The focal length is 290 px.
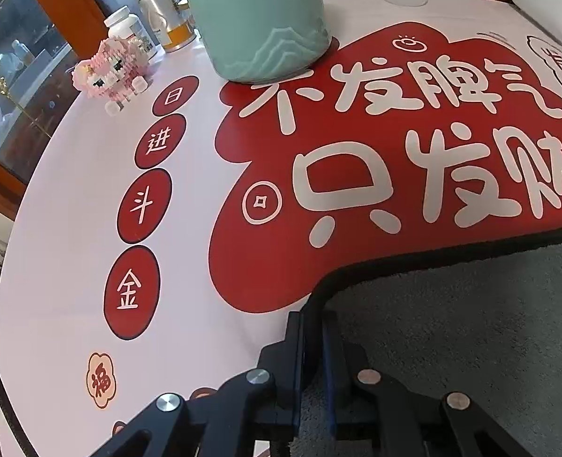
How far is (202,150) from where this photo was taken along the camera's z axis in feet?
0.69

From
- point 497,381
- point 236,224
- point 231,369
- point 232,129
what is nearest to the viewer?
point 497,381

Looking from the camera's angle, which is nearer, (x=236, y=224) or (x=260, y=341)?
(x=260, y=341)

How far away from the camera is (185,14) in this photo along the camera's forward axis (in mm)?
299

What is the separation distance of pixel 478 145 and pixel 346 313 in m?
0.14

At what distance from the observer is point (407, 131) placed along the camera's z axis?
0.563ft

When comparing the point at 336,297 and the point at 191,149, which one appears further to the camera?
the point at 191,149

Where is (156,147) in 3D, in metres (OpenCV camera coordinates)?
(-0.111, -0.073, 0.233)

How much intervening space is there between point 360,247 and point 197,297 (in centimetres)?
9.5

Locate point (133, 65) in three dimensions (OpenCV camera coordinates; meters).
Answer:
(-0.186, -0.202, 0.282)

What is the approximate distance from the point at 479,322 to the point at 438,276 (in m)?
0.03

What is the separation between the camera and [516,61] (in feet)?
0.60

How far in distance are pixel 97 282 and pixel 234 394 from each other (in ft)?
0.58

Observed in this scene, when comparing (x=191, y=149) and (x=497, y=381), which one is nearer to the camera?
(x=497, y=381)

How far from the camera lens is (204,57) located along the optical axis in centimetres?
29.4

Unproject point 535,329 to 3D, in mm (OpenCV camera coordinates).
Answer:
(117, 45, 88)

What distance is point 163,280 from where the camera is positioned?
0.17 metres

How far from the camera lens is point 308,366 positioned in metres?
0.11

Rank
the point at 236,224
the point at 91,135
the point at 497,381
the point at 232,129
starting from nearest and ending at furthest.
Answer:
the point at 497,381
the point at 236,224
the point at 232,129
the point at 91,135

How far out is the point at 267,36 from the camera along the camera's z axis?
18.4 cm

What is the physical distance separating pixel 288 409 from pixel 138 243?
166mm

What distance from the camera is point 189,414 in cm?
6.2

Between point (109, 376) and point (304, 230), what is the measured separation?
16.3cm
